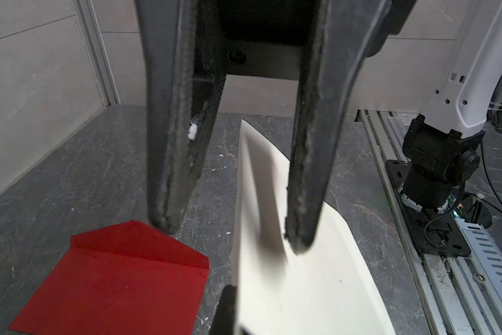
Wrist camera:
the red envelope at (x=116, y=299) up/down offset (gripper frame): down: 230 millimeters
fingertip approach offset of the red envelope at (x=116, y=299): 169 millimeters
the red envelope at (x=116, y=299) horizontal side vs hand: left
